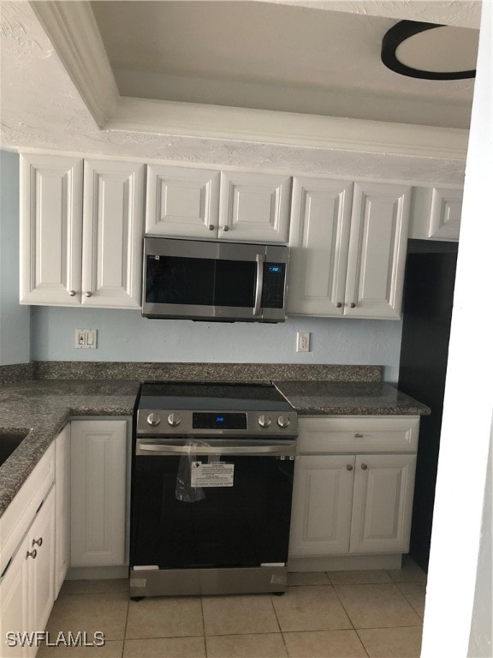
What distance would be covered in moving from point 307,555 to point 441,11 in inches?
95.8

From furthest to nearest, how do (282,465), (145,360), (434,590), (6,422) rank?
1. (145,360)
2. (282,465)
3. (6,422)
4. (434,590)

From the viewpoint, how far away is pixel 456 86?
2.24 meters

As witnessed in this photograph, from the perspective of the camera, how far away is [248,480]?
2.49 m

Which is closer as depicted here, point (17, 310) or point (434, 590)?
point (434, 590)

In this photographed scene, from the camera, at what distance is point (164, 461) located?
2.42 meters

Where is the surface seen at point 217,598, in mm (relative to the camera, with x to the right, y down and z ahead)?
(-137, 1286, 2527)

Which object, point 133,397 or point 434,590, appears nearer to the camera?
point 434,590

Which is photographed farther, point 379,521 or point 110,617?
point 379,521

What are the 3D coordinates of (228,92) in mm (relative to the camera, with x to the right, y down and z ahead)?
(-80, -1074, 2410)

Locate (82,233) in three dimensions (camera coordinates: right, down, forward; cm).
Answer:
(-81, -47, 261)

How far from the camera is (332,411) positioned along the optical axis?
261 centimetres

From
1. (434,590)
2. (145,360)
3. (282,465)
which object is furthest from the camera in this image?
(145,360)

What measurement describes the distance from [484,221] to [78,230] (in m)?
2.29

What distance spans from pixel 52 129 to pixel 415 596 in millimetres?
2725

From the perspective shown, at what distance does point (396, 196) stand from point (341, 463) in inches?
55.9

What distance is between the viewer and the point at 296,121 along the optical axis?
227 centimetres

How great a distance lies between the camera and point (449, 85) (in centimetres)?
223

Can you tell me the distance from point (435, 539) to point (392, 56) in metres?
1.70

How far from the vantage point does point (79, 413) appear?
2.42 meters

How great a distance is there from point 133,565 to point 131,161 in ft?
6.29

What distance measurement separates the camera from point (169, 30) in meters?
1.90

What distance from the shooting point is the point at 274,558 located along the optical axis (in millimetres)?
2568
